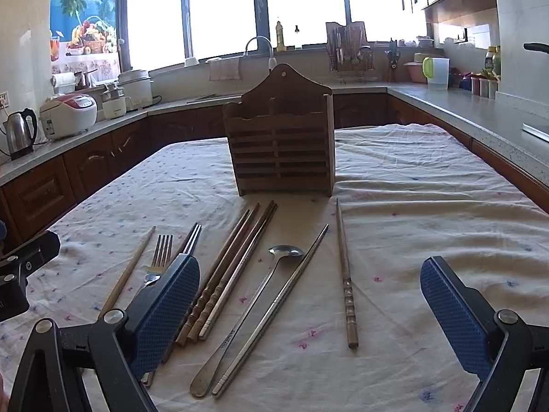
How wide should I open the fingers to get around the slatted wooden utensil holder?
Options: 13 inches | 6 inches

6 inches

The slatted wooden utensil holder at 280,127 from the slim light wooden chopstick at 352,332, distance?
Options: 7 inches | 11 inches | 4 inches

11 inches

Which of the floral cloth at 416,196 and the slim light wooden chopstick at 352,332 is the camera farther from?
Options: the slim light wooden chopstick | the floral cloth

the floral cloth

